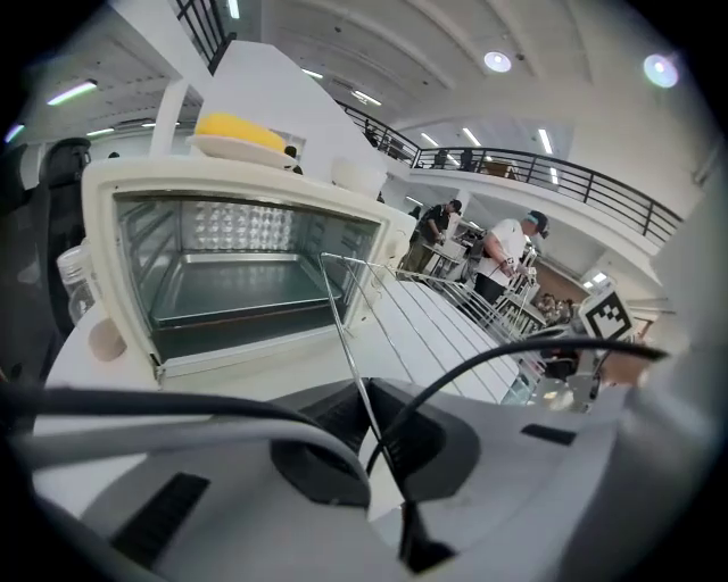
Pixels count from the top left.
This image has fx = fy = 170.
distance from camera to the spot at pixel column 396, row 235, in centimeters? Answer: 27.7 centimeters
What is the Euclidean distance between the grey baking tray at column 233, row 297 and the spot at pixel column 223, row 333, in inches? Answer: 2.4 inches
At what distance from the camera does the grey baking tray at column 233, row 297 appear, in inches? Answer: 9.5 inches
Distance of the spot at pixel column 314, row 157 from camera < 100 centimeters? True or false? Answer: false
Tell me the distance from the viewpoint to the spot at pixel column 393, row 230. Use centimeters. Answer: 26.6 centimeters
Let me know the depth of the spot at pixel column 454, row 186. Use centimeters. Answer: 383.3 centimeters
